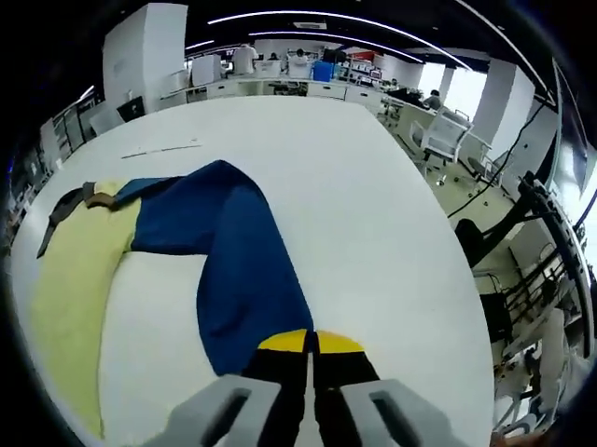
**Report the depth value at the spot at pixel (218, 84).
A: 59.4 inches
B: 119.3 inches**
A

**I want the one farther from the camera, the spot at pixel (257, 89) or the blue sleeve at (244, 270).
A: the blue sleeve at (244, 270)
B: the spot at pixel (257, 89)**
B

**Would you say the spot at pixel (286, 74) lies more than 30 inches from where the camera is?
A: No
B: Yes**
B

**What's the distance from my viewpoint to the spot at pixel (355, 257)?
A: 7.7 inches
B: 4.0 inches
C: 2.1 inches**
A

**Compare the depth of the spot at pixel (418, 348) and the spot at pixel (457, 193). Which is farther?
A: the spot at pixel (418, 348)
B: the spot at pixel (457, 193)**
B

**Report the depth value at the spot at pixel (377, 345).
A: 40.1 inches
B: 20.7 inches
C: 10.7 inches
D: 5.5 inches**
D

